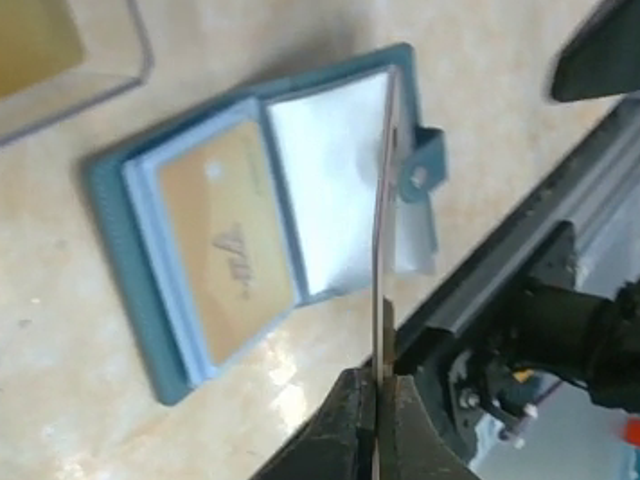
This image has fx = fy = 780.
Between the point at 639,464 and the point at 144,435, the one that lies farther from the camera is the point at 639,464.
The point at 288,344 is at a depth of 14.5 in.
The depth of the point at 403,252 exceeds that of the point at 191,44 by 2.2 in.
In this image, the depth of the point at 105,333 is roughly 11.2 in.
